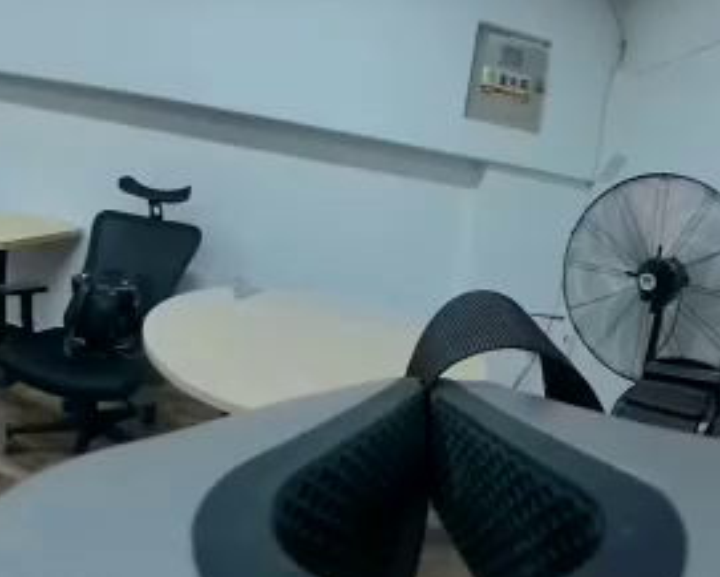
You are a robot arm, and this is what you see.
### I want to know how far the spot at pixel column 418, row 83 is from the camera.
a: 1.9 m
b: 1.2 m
a

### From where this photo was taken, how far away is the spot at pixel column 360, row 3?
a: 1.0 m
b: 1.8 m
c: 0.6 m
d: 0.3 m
b

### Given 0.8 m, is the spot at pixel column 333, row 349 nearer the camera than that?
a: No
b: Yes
a

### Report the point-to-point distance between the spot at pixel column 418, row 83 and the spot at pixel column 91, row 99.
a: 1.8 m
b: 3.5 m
a

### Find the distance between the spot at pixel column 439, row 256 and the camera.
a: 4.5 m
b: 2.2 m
b

